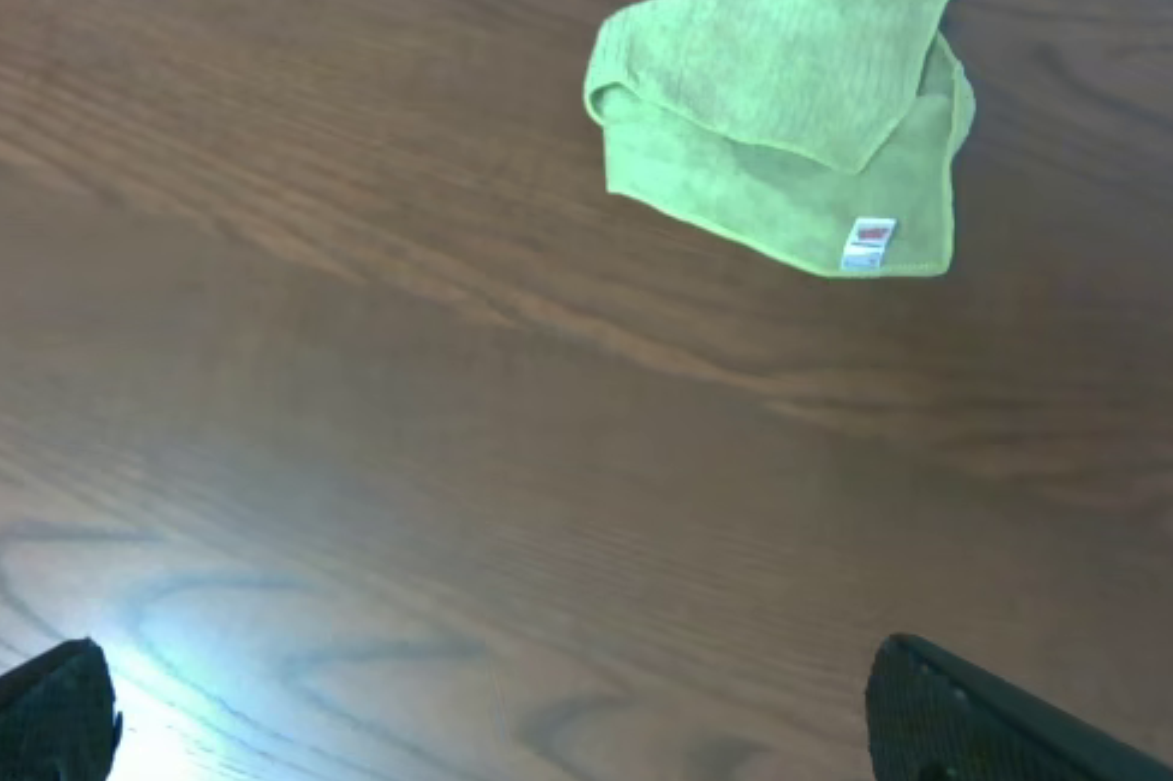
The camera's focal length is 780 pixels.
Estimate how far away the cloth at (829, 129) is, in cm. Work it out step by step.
Actual size ≈ 21.0 cm
Edges: (604, 129), (967, 129)
Size in the image = 967 − 604 = 363 px
Depth = focal length × actual size ÷ size in the image = 780 × 21.0 ÷ 363 = 45.1 cm
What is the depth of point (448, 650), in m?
0.43
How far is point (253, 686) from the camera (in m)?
0.43
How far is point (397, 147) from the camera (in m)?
0.49
